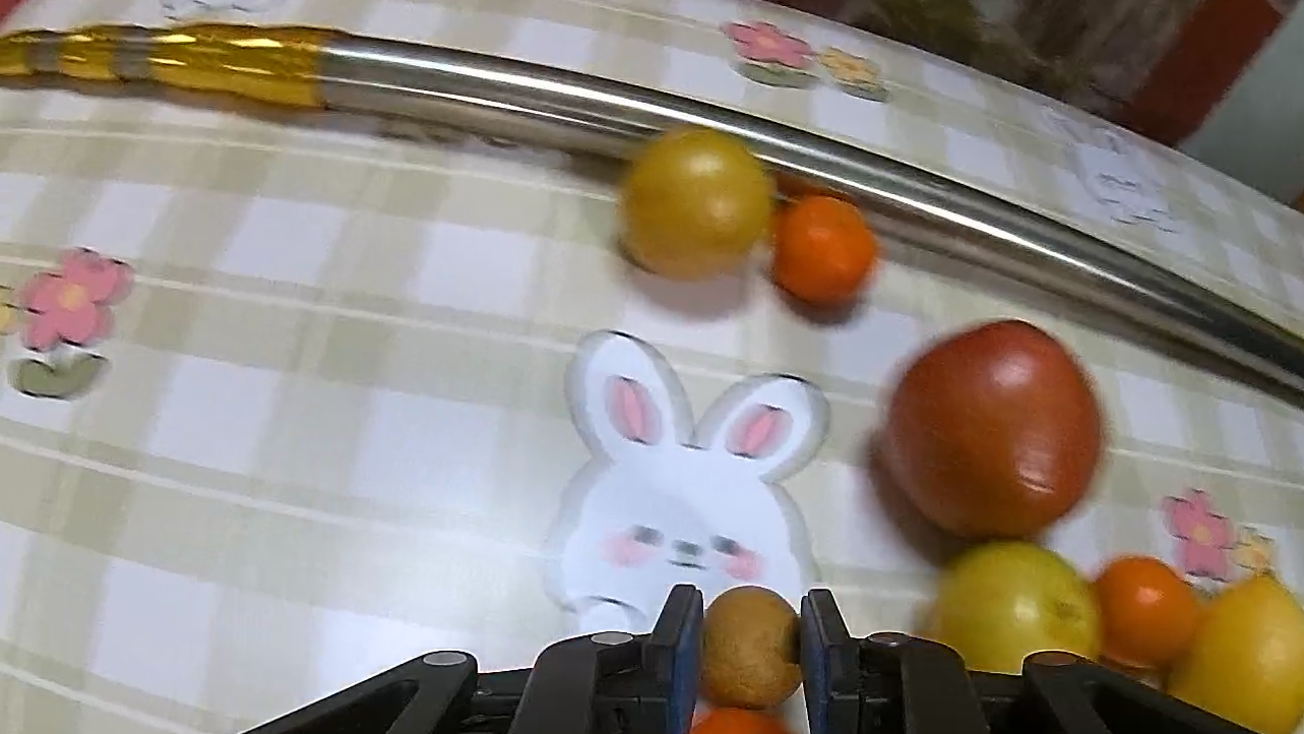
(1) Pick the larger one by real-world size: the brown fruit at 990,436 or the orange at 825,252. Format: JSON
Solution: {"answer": "brown fruit"}
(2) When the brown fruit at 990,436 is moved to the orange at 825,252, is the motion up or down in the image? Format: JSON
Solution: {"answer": "up"}
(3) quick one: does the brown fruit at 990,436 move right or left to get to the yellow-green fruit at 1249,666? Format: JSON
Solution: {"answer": "right"}
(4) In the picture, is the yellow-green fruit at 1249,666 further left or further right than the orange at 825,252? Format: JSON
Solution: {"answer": "right"}
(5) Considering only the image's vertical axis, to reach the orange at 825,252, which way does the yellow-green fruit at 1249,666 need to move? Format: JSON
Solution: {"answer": "up"}
